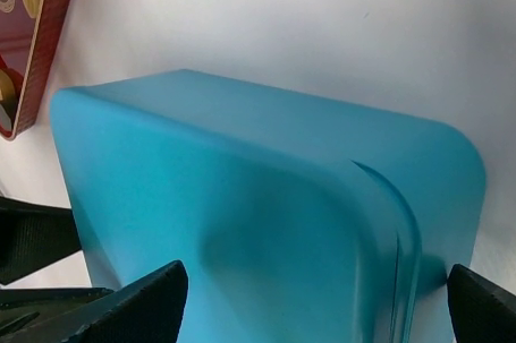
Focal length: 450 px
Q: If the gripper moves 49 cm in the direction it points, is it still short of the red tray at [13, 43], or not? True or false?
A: False.
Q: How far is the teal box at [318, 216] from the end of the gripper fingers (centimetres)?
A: About 4.1 cm.
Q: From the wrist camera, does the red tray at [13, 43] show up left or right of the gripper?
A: Left.
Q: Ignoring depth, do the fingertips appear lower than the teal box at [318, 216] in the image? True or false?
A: True.
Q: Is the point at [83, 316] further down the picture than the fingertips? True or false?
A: True.
